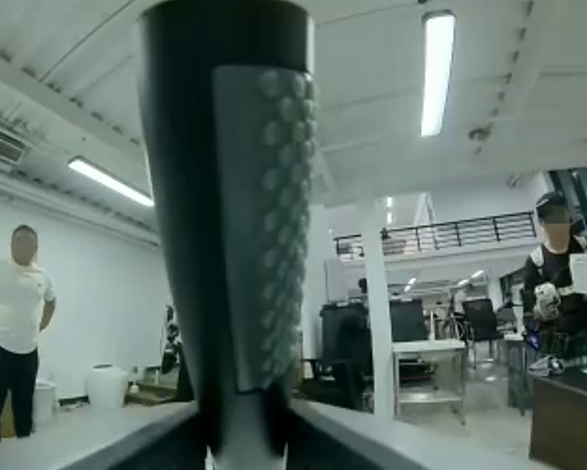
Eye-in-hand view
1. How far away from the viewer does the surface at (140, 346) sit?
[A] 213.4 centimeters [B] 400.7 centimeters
B
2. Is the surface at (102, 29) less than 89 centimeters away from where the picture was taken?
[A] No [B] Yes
A
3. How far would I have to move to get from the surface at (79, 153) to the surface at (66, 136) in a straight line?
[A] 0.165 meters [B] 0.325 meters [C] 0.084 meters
B
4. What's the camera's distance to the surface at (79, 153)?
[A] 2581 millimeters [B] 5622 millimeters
A
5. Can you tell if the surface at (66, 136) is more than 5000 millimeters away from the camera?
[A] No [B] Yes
A
